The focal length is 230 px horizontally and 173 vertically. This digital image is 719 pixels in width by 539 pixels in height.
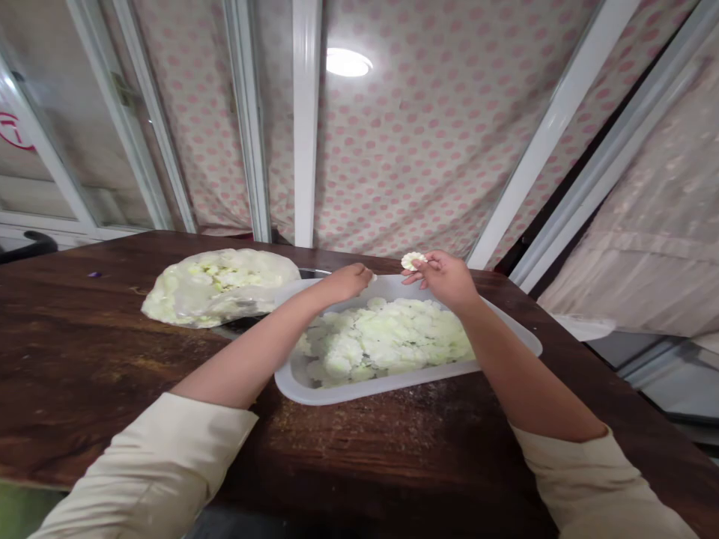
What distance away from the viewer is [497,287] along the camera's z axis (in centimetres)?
70.8

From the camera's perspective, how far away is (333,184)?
0.75m

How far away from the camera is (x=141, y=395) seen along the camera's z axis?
0.931 ft

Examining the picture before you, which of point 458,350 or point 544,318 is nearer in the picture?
point 458,350

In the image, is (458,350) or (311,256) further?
(311,256)

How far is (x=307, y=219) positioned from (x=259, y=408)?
2.108 ft

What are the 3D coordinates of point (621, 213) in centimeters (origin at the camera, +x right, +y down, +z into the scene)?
(68.1, -19.4, 57.8)

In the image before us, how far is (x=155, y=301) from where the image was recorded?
1.308 feet

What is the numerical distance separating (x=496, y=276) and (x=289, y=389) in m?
0.81

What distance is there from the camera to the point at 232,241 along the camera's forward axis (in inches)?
33.27

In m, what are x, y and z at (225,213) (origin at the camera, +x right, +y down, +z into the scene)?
(-0.455, -0.253, 0.827)

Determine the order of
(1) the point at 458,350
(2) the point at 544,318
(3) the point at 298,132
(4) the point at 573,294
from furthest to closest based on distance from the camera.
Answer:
(4) the point at 573,294
(3) the point at 298,132
(2) the point at 544,318
(1) the point at 458,350

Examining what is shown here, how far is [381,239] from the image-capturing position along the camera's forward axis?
0.85m

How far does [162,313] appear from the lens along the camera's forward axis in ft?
1.26

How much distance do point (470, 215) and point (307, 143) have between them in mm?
555

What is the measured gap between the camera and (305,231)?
783 millimetres

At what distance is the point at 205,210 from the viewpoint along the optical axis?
848 millimetres

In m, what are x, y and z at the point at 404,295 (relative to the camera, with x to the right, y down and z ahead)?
(0.098, 0.074, 0.500)

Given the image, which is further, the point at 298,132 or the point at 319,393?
the point at 298,132

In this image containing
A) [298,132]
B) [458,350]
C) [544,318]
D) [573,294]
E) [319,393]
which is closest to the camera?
[319,393]

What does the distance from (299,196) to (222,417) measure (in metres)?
0.68

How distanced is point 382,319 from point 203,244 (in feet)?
2.40

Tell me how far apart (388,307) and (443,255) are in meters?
0.21
